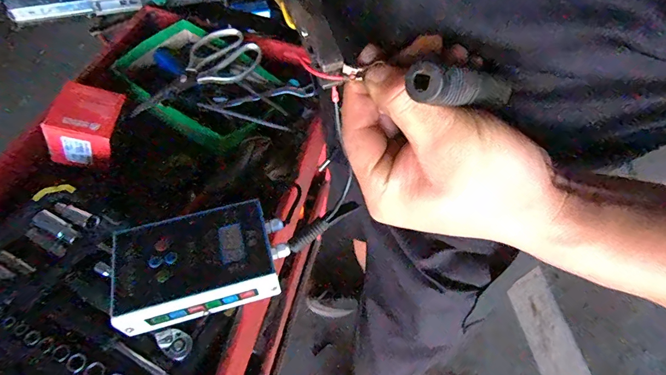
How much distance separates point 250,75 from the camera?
0.56 metres

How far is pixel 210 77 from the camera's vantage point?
544 millimetres

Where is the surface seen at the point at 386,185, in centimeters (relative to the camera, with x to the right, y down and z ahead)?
(2.8, -0.1, 19.3)

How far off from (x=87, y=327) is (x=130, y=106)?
0.28 metres

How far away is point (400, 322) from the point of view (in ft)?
1.54

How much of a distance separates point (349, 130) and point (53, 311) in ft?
1.15

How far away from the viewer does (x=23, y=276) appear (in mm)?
372

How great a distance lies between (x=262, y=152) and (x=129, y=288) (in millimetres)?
240

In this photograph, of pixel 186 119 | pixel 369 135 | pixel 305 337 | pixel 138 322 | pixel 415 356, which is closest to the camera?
pixel 369 135

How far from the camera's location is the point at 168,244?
36.2 centimetres

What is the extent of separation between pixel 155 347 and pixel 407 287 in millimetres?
277

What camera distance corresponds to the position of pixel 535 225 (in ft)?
0.59

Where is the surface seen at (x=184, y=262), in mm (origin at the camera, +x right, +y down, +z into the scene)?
(-139, 70, 353)

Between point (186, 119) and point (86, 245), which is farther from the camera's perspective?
point (186, 119)

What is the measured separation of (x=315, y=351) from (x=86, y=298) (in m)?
0.80

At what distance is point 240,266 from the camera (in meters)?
0.35

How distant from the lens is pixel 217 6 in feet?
2.12

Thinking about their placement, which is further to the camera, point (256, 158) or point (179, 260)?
point (256, 158)

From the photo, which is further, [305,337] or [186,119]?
[305,337]

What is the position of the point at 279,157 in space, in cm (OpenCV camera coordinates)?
(-7.1, -3.9, 50.1)

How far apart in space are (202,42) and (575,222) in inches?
21.69

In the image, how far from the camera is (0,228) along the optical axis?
1.285ft

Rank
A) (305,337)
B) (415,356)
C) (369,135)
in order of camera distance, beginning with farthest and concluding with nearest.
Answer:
(305,337), (415,356), (369,135)
